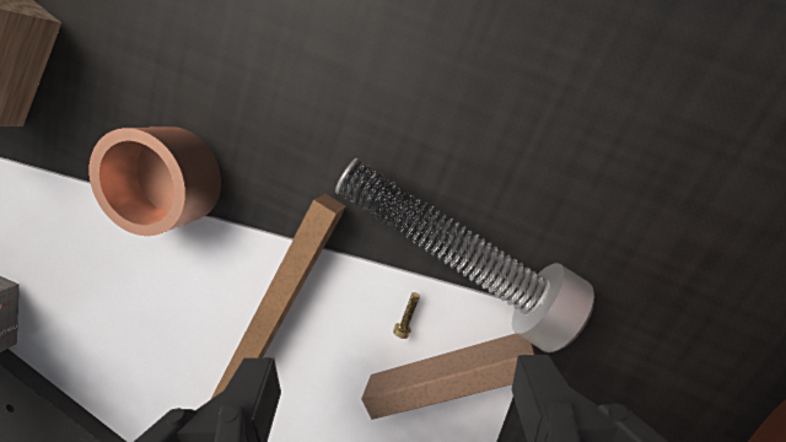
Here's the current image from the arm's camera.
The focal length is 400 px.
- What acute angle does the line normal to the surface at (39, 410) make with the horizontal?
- Roughly 90°
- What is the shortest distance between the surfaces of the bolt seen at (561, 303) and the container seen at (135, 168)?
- Roughly 6 centimetres
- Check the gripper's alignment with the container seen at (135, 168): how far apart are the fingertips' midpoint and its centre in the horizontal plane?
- Roughly 12 centimetres
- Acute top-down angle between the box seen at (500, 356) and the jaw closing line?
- Roughly 24°
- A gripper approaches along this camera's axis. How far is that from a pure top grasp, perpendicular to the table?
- Roughly 18°
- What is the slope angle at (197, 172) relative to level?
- Roughly 90°
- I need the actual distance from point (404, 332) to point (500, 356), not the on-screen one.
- Roughly 4 centimetres
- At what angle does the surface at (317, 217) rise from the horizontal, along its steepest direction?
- Roughly 0°
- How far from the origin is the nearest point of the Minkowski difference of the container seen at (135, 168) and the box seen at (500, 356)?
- Roughly 11 centimetres
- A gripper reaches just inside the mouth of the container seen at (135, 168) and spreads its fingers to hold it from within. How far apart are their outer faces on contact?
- Roughly 3 centimetres
